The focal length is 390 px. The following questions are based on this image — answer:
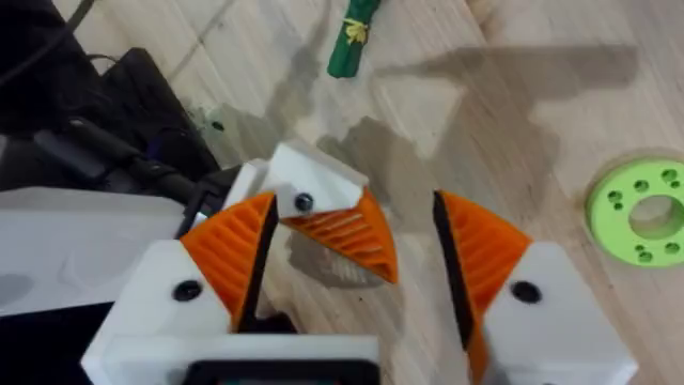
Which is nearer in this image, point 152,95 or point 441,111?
point 441,111

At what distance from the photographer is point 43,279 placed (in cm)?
16.8

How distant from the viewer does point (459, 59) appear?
1.087 ft

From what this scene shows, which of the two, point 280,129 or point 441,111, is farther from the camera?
point 280,129

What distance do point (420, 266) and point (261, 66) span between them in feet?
0.830

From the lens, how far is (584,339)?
0.332 feet

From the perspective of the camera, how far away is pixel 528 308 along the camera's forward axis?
0.111 metres

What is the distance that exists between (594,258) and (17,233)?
40.0 centimetres

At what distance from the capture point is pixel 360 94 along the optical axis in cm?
36.2

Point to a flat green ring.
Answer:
[641,209]

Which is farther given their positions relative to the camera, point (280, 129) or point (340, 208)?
point (280, 129)

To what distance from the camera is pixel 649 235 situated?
314mm

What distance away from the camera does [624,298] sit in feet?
1.139

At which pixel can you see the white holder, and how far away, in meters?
(311, 183), 0.207 meters

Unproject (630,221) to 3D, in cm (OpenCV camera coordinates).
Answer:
(23.6, 2.9, 32.5)

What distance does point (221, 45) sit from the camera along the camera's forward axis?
0.387 m

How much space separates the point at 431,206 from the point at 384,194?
4.7cm

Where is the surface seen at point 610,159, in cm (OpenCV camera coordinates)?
(21.7, -2.2, 32.1)

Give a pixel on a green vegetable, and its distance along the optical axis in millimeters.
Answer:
(353, 39), 329 millimeters

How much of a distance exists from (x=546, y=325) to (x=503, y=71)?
0.267 metres
